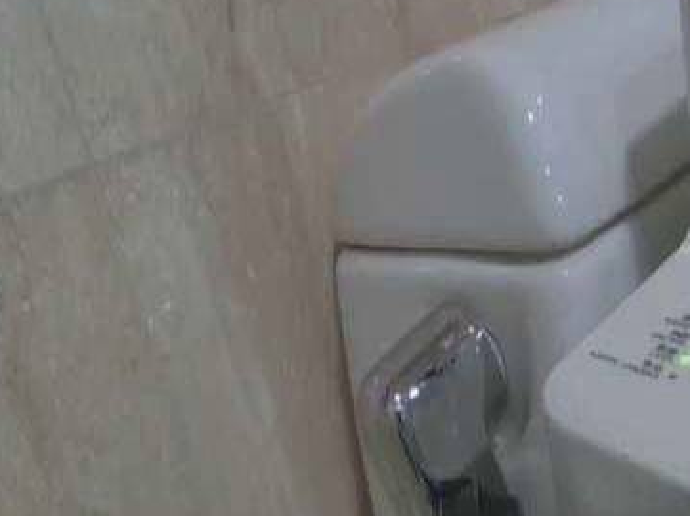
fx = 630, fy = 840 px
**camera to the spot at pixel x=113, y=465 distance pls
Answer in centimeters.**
35.9 cm

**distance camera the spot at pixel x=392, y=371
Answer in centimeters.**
29.1 cm

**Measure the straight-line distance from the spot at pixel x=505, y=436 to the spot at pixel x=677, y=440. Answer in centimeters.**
15.2 cm

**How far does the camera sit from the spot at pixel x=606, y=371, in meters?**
0.190 m

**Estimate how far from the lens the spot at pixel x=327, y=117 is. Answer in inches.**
17.9 in

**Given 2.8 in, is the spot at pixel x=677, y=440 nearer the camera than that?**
no

